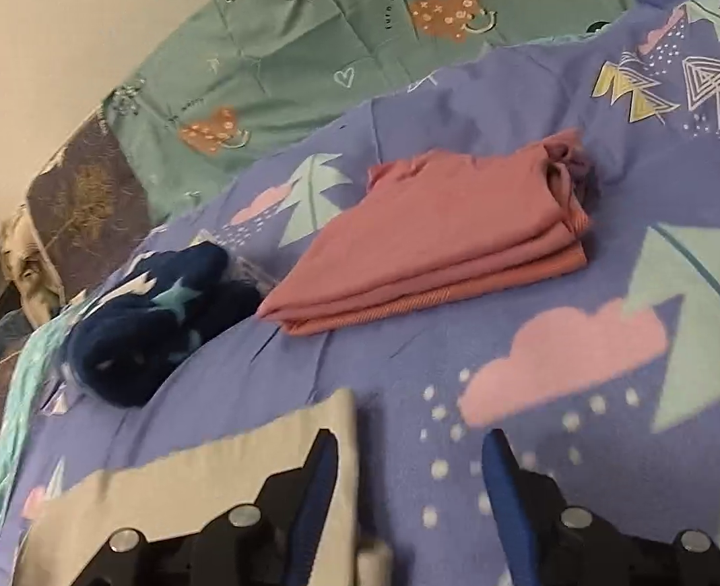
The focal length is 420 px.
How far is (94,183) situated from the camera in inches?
40.51

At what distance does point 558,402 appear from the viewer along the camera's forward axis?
0.137 m

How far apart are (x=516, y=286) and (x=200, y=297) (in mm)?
297

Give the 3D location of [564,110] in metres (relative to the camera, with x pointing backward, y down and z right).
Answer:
(-0.392, -0.213, 0.223)

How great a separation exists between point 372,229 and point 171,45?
0.984m

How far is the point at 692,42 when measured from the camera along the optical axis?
0.284 metres

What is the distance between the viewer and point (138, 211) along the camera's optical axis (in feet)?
3.309

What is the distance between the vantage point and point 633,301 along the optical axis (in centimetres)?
14.5

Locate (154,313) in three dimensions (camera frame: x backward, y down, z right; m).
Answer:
(-0.344, 0.015, -0.189)

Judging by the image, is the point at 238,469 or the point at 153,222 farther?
the point at 153,222

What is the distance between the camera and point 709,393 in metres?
0.099

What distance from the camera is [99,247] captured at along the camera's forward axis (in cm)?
107.9

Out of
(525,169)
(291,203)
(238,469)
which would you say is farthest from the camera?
(291,203)

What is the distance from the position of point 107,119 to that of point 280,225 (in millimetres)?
927

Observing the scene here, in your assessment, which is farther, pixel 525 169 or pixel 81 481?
pixel 81 481

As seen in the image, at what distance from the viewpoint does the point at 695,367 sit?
108mm

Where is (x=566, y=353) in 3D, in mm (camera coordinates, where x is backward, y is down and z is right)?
(-150, 23, 83)

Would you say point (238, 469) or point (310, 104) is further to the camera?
point (310, 104)

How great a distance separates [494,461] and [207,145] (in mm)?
991

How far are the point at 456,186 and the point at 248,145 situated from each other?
2.447 ft

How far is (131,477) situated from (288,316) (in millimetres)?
180

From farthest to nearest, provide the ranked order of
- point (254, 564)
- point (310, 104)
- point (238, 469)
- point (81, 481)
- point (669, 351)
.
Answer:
1. point (310, 104)
2. point (81, 481)
3. point (238, 469)
4. point (669, 351)
5. point (254, 564)

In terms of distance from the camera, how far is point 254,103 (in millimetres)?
852
